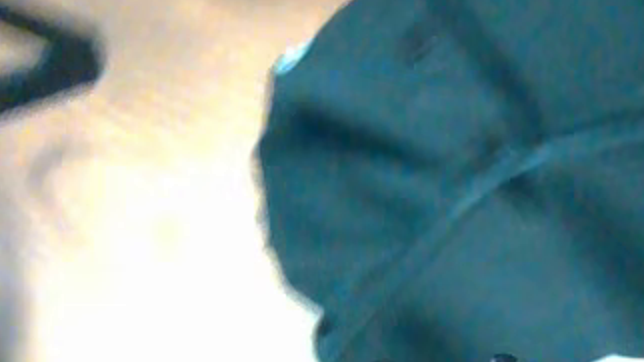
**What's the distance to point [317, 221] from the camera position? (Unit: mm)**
The camera depth at point [317, 221] is 240 mm.

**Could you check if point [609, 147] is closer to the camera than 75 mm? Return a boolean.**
False

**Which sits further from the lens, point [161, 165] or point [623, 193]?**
Between point [623, 193] and point [161, 165], the one lying at greater depth is point [161, 165].

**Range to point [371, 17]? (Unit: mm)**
In camera coordinates, point [371, 17] has a depth of 221 mm.

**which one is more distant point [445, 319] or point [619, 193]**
Of point [445, 319] and point [619, 193], the more distant from the viewpoint is point [445, 319].

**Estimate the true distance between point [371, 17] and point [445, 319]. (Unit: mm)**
The distance separating point [371, 17] and point [445, 319] is roughly 104 mm.

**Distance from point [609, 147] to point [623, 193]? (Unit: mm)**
A straight line from point [623, 193] to point [609, 147] would be 14 mm long.

